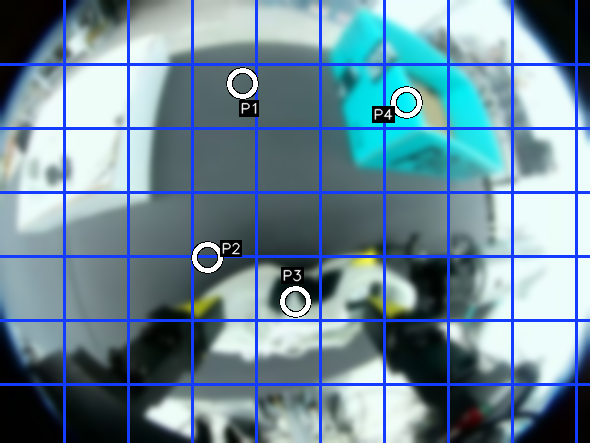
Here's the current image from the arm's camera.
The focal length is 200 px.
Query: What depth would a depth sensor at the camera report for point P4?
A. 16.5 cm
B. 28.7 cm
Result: A
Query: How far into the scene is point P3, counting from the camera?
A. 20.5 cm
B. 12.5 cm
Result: A
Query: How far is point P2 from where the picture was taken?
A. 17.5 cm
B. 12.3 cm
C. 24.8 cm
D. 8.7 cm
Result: C
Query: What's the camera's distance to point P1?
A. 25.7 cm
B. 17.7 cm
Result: A
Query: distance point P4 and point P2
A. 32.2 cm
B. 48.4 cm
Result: A
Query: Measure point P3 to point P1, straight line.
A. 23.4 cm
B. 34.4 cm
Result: B
